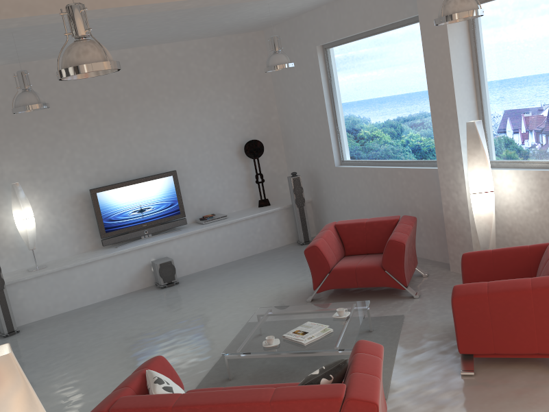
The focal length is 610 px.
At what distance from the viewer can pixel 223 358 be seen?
5881 millimetres

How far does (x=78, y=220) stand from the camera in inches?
354

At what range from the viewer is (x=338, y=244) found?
7.36 meters

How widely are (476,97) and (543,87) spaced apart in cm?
82

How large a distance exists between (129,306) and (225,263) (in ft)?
6.15

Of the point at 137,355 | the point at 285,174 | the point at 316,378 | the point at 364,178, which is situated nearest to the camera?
the point at 316,378

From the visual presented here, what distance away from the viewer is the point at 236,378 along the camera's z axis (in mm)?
5386

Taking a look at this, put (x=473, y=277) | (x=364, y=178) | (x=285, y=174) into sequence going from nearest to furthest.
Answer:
1. (x=473, y=277)
2. (x=364, y=178)
3. (x=285, y=174)

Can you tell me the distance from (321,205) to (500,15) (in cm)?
437

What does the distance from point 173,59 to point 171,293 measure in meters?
3.70

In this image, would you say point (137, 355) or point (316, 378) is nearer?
point (316, 378)

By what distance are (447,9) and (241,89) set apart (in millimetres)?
5588

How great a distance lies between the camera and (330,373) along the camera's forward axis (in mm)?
3702

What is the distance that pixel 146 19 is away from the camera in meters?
6.92

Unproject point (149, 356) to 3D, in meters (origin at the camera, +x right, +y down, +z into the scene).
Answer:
(-1.31, 1.57, 6.29)

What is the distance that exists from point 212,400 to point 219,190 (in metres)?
6.73

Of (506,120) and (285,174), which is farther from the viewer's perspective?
(285,174)

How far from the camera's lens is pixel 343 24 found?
27.4 ft

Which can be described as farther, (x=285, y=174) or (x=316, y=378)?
(x=285, y=174)

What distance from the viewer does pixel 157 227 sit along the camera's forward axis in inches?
368

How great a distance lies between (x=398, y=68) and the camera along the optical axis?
777cm

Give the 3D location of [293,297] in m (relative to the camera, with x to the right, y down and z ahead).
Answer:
(0.22, 1.11, 7.34)

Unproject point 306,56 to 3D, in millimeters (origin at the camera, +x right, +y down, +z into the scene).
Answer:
(484, -2260, 9287)
